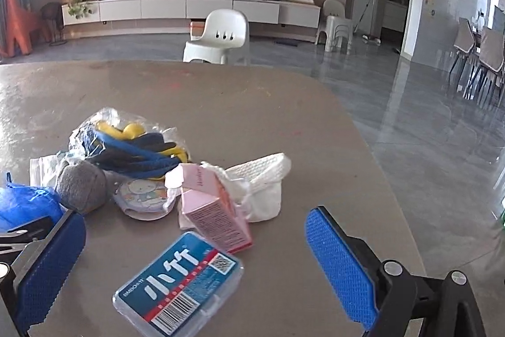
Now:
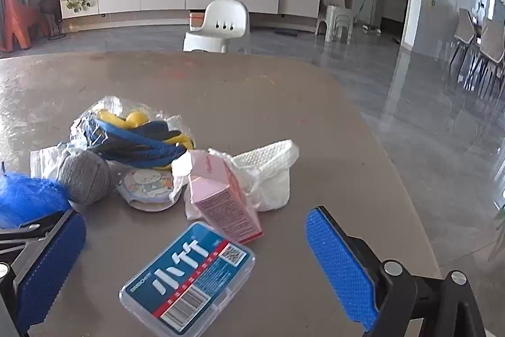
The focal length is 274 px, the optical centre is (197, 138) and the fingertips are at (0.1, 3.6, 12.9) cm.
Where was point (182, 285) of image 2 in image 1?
[173, 291]
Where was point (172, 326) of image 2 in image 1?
[162, 330]
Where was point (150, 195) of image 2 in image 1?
[144, 204]
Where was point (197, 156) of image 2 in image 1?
[189, 169]
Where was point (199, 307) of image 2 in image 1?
[188, 313]
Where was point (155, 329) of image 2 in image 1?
[146, 332]
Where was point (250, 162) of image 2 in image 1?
[243, 174]
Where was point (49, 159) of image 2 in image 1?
[48, 167]
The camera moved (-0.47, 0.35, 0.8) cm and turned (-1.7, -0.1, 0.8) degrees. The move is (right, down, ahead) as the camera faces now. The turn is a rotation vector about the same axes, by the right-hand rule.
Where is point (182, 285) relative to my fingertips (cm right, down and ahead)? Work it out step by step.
Same point in image 1: (173, 291)
Lens distortion: too large to triangulate
Estimated depth: about 14.1 cm
Right of the camera: about -0.8 cm
Down from the camera: about 8.4 cm
Offset = (right, down, depth) - fingertips = (-0.8, 8.4, 14.1) - (0.1, 3.6, 12.9) = (-0.9, 4.8, 1.2) cm
If I closed now, would that point be between the fingertips? no
